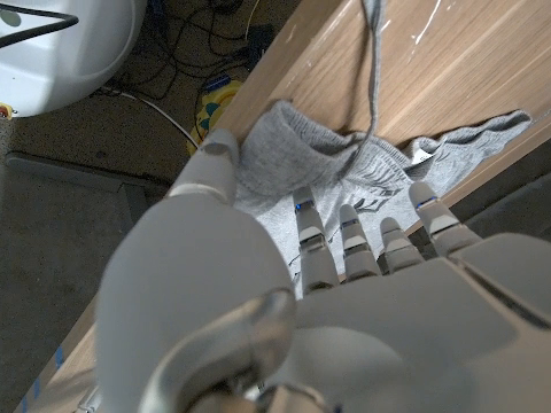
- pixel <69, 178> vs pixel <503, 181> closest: pixel <503, 181>
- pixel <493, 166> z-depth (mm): 518
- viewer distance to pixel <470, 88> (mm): 215
